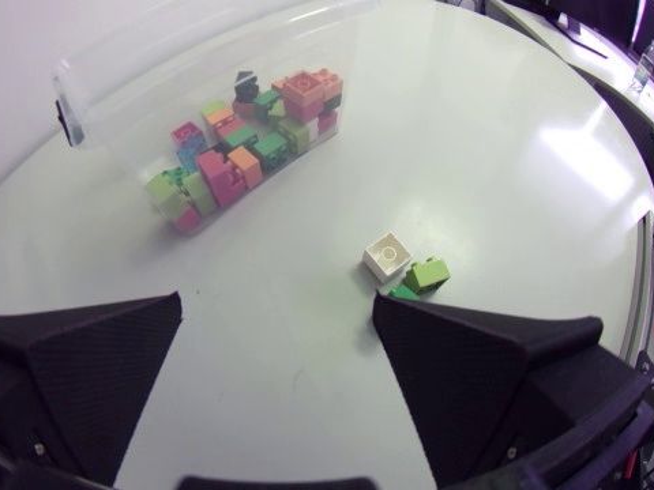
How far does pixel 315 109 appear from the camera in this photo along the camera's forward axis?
0.296m

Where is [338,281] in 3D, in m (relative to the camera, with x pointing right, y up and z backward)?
(0.011, -0.032, -0.277)

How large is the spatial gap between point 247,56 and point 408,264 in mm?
222

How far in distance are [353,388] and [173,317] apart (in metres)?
0.184

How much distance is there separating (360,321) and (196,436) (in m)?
0.171

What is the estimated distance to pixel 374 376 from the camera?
9.41 inches

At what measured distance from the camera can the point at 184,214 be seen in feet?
0.852

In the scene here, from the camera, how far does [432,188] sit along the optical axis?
33.1 centimetres

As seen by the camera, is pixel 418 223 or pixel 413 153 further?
pixel 413 153

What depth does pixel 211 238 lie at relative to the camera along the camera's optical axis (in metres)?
0.290

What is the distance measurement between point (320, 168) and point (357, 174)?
0.137 ft

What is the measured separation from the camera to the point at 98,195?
0.309m

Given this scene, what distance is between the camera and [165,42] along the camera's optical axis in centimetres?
24.7

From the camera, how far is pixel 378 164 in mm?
344

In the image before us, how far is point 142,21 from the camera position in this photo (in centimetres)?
21.2

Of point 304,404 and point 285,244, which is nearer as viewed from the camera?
point 304,404

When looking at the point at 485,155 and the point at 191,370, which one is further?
the point at 485,155

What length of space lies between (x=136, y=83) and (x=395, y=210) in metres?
0.310

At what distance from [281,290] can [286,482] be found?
0.170m

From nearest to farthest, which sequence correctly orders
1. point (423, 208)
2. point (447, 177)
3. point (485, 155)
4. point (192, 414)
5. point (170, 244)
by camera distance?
point (192, 414) → point (170, 244) → point (423, 208) → point (447, 177) → point (485, 155)

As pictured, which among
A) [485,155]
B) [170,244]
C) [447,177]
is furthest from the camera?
[485,155]

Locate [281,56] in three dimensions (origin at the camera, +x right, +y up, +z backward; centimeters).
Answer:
(-3.0, 14.1, -19.8)

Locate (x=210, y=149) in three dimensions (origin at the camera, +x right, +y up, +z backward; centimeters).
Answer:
(-9.2, 7.7, -22.5)
